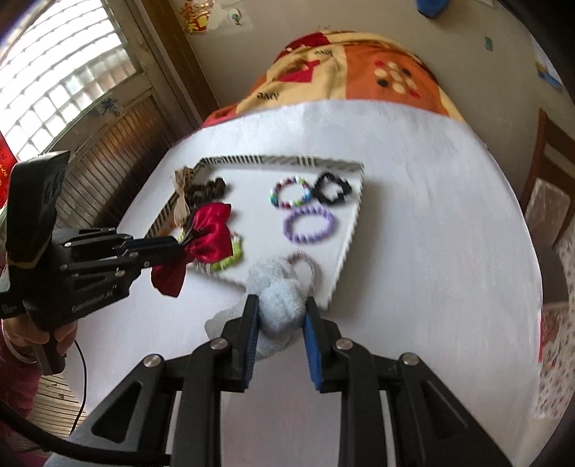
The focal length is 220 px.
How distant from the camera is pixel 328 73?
0.385 metres

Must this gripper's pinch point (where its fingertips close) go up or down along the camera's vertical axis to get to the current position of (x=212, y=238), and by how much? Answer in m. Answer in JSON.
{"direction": "up", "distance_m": 0.042}

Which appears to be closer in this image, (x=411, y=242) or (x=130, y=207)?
(x=411, y=242)

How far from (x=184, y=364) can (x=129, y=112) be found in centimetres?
74.8

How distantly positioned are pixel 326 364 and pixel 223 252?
136 mm

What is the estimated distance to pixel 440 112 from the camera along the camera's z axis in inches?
12.12

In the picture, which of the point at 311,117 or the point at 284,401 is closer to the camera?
the point at 284,401

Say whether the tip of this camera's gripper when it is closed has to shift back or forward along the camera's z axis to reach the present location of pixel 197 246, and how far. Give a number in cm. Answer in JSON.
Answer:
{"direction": "forward", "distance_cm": 5.9}

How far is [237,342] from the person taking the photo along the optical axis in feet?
0.265

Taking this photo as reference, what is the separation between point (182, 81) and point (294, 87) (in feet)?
1.598

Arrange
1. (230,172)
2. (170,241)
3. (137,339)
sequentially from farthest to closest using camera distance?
1. (230,172)
2. (137,339)
3. (170,241)

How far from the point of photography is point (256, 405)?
0.196 metres

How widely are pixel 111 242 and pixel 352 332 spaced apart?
0.257 meters

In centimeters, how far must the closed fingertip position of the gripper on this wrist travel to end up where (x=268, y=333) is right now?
2.1

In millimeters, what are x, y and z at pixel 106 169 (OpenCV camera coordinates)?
(-499, -224, 470)

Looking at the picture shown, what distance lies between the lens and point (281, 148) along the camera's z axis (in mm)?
387

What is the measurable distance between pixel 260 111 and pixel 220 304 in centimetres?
41.0

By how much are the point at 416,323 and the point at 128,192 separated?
76.7 cm

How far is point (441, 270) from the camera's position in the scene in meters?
0.221

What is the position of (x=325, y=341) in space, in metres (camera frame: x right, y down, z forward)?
(0.019, 0.038, 0.080)

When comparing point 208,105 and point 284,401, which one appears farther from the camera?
point 208,105

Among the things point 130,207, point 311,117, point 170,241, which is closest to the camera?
point 170,241

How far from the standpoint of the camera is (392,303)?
22.1cm

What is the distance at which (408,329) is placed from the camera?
0.655 ft

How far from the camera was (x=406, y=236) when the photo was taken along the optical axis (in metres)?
0.258

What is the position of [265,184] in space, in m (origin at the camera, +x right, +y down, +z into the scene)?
(-0.020, -0.107, 0.374)

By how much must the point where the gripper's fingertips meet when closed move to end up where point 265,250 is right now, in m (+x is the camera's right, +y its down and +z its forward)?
(-0.018, -0.029, 0.173)
